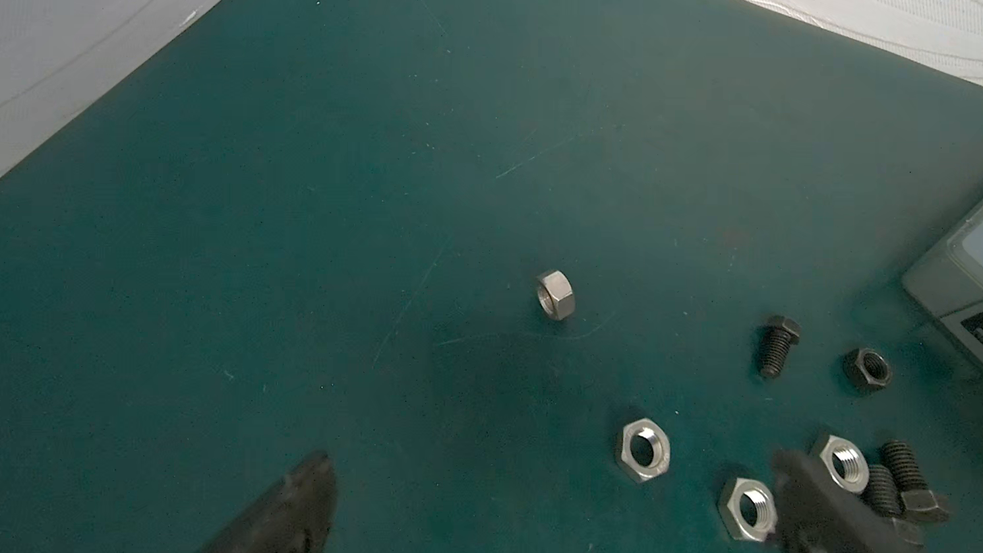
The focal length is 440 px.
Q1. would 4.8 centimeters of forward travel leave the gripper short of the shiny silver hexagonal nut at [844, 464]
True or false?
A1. true

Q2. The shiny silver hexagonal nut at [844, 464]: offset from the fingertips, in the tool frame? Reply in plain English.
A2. The TCP reaches the shiny silver hexagonal nut at [844, 464] after a tool-frame translation of 15.1 centimeters right, 11.3 centimeters down and 8.8 centimeters forward.

